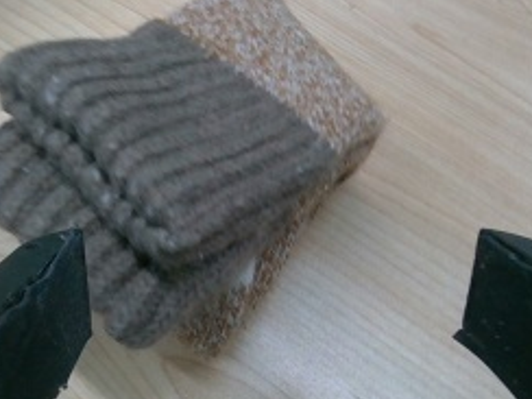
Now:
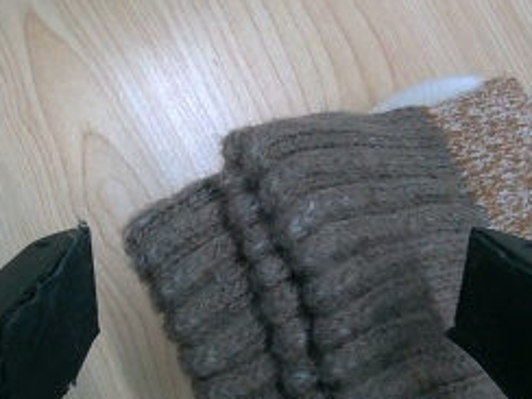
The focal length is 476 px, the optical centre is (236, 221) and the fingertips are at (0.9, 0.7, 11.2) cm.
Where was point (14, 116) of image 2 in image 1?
out of view
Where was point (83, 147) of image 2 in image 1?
out of view
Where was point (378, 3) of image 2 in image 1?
out of view
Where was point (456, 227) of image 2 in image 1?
[230, 98]
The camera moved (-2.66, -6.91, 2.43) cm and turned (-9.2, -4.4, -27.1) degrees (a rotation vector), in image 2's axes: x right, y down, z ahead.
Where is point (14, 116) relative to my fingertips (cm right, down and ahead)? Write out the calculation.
Match in image 1: out of view, so can't triangulate
Depth ≈ 17.8 cm
Right of the camera = (x - centre x) * depth / focal length = (14 - 236) * 17.8 / 476 = -8.3 cm
Down from the camera = (y - centre y) * depth / focal length = (116 - 221) * 17.8 / 476 = -3.9 cm
From the fingertips = (right, down, depth) - fingertips = (-8.3, -3.9, 17.8) - (0.9, 0.7, 11.2) = (-9.2, -4.6, 6.6) cm
If I closed now, would that point be between the fingertips? no
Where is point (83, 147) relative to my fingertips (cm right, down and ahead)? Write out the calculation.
Match in image 1: out of view, so can't triangulate
Depth ≈ 17.9 cm
Right of the camera = (x - centre x) * depth / focal length = (83 - 236) * 17.9 / 476 = -5.8 cm
Down from the camera = (y - centre y) * depth / focal length = (147 - 221) * 17.9 / 476 = -2.8 cm
From the fingertips = (right, down, depth) - fingertips = (-5.8, -2.8, 17.9) - (0.9, 0.7, 11.2) = (-6.7, -3.5, 6.7) cm
If I closed now, would that point be between the fingertips? no
